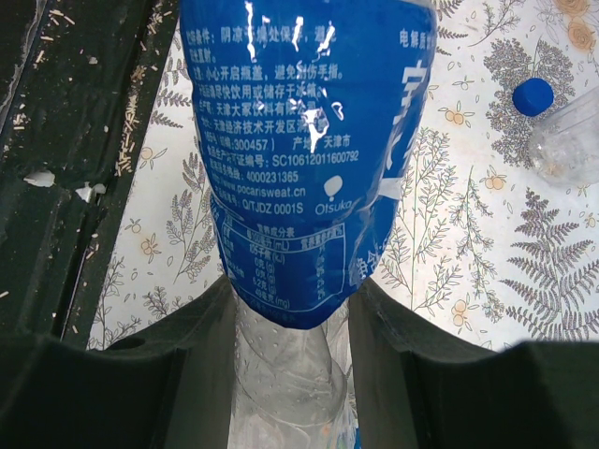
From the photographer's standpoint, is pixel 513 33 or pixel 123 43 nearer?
pixel 123 43

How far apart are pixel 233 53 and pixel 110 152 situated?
22.8 centimetres

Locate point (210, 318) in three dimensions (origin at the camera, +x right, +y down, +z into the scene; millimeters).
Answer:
(-23, 23, 92)

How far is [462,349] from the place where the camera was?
7.0 centimetres

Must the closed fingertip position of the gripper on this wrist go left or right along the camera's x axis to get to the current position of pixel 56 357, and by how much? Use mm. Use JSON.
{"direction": "left", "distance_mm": 25}

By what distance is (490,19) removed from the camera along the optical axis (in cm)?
32.4

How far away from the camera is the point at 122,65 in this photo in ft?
0.865

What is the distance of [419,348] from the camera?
0.071 meters

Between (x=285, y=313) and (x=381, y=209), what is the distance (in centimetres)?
3.5

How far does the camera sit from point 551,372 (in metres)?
0.033

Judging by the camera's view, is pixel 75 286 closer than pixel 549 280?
Yes

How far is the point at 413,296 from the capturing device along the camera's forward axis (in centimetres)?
26.4

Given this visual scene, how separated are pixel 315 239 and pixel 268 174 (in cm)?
1.6

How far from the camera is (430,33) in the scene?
76 millimetres

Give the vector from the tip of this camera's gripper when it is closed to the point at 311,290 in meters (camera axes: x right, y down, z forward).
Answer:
(0.004, -0.006, -0.071)

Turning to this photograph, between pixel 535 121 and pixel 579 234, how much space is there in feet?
0.335

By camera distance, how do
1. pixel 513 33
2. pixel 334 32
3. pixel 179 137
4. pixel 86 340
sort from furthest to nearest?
pixel 513 33 > pixel 179 137 > pixel 86 340 > pixel 334 32

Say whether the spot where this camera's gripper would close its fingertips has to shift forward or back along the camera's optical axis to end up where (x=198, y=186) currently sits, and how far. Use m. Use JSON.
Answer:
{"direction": "forward", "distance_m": 0.102}

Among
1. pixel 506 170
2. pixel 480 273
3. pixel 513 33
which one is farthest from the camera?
pixel 513 33

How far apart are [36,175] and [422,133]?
0.908ft

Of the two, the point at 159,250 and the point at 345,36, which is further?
the point at 159,250

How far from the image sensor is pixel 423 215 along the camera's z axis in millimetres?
277

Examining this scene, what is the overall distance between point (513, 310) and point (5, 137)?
377 millimetres

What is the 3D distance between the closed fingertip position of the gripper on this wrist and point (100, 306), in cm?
14.8

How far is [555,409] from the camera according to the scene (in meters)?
0.033

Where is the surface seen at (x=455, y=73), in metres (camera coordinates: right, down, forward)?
(0.131, -0.130, 0.306)

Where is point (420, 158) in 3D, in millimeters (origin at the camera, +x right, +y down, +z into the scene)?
(94, -55, 285)
